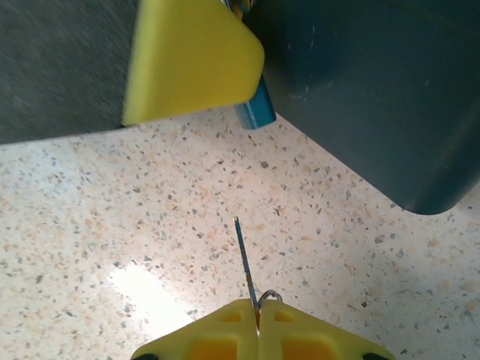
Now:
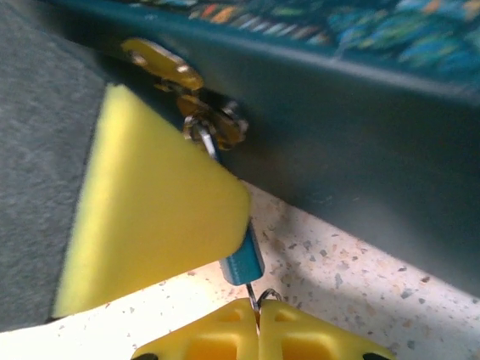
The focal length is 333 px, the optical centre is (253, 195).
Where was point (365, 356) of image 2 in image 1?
on the gripper
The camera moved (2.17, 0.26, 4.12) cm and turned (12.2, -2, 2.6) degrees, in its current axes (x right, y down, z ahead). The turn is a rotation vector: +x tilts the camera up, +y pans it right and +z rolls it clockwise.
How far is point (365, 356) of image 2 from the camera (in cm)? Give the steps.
Same point in image 1: it moves with the camera, so can't triangulate
Depth ≈ 6.3 cm
